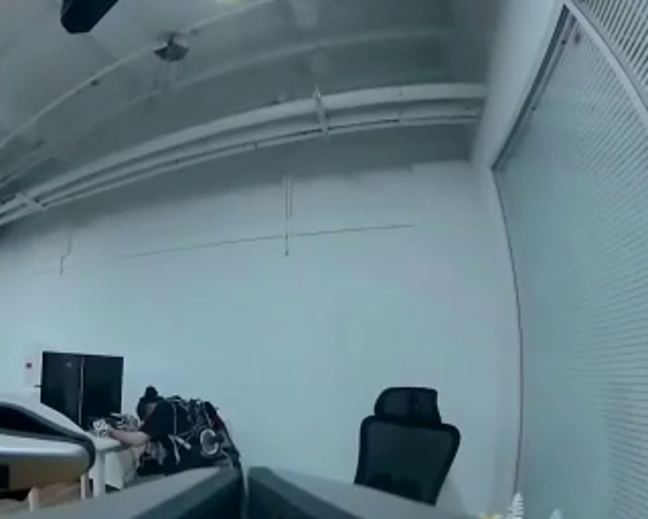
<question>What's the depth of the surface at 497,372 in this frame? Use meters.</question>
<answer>About 1.681m</answer>
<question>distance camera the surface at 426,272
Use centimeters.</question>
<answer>About 195.8cm</answer>
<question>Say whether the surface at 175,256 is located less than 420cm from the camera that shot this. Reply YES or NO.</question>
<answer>YES</answer>
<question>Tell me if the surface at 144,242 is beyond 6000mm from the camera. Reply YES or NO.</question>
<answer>NO</answer>
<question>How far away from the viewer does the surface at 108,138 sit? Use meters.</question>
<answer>About 2.509m</answer>
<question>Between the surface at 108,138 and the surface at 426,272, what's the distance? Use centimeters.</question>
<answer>About 304.6cm</answer>
